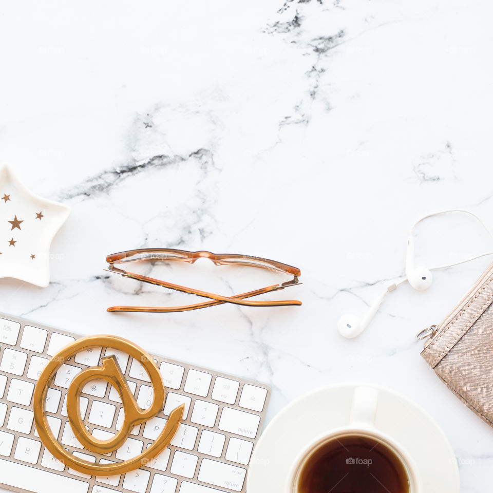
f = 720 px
the gold at symbol ornament aperture needed - 96mm
gripper opening for the cup handle - 15mm
the white key at (239, 422) max extent - 27mm
approx. length of the eyeglasses - 133mm
the gold at symbol ornament camera depth - 488mm
longest extent of the eyeglass temple arm at (205, 293) - 134mm
